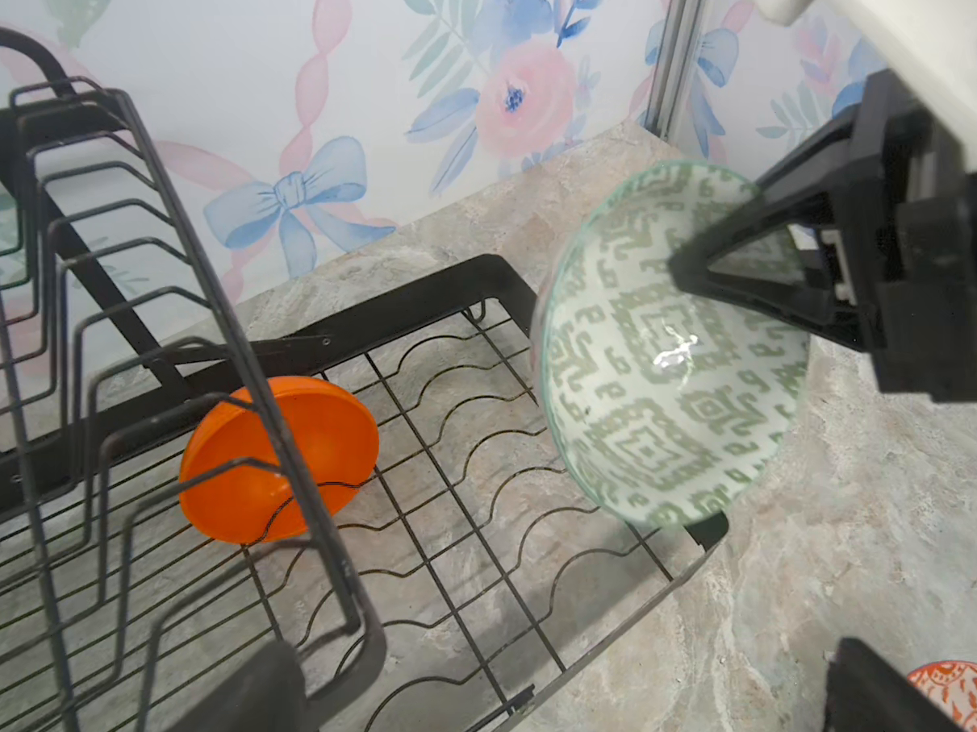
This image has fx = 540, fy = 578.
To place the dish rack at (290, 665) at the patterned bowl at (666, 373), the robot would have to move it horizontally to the right in the image.
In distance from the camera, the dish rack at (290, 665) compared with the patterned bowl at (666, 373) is closer.
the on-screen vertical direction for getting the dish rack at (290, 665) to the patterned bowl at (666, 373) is up
